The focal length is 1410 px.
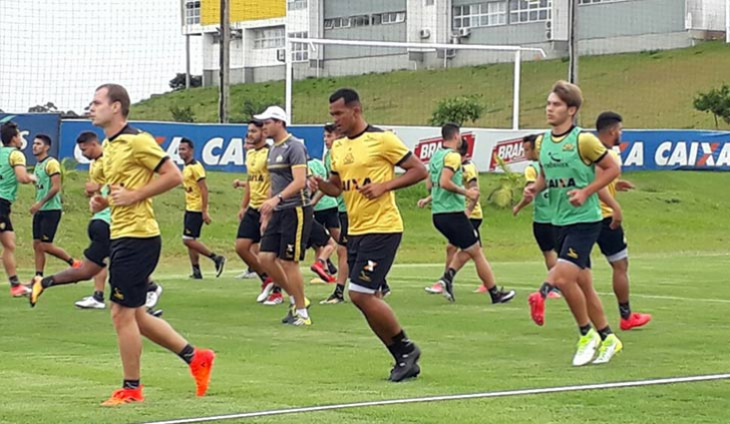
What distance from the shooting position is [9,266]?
18375 millimetres

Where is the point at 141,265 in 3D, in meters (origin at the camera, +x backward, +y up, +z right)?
(-9.20, -0.35, -1.46)

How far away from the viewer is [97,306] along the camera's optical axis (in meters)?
16.2

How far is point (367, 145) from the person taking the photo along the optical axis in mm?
10344

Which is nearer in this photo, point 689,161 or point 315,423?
point 315,423

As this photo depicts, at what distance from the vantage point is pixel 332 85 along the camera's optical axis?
66062 millimetres

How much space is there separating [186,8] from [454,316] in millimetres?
29451

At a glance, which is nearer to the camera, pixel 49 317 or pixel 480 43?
pixel 49 317

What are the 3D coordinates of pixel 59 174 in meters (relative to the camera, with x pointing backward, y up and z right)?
(-17.61, 0.46, -3.82)

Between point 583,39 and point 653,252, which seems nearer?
point 653,252

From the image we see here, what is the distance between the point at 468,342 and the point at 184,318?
3.93 metres

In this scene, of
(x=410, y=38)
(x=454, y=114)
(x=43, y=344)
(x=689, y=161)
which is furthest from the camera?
(x=410, y=38)

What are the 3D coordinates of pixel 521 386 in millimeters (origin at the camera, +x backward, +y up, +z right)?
(-9508, -1178, 1059)

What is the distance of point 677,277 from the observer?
20531mm

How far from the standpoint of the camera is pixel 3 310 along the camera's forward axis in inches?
641

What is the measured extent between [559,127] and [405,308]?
5454mm

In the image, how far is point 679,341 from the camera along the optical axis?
12.1 metres

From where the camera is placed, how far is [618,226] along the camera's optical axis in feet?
42.0

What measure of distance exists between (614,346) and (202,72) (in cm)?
6566

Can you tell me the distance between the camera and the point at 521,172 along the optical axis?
35906 millimetres

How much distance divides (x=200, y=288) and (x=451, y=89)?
2015 inches

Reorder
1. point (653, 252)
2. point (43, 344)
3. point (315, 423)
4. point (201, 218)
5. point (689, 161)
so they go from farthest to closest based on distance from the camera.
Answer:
point (689, 161)
point (653, 252)
point (201, 218)
point (43, 344)
point (315, 423)

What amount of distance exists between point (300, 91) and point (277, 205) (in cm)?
4712
